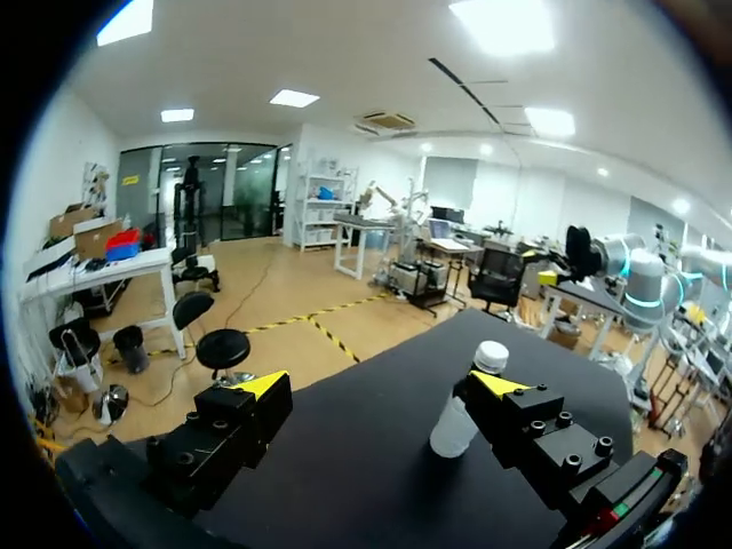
i need the depth for point (326, 288)
Answer in feet. -> ~9.4 ft
Estimate the camera's range to point (244, 177). Answer in feet. -> ~13.4 ft
How far is point (522, 162) from where the picture was taken? Answer in feet. -> ~11.6 ft
does point (458, 240) exceed 20 ft in distance from the camera
Write 1 for yes and 0 for no. -> 0
What's the camera's distance to point (565, 178)? Answer in feet. -> ~9.7 ft
Can you estimate how far point (326, 288) is from point (321, 472)? Answer in feet. -> ~8.7 ft
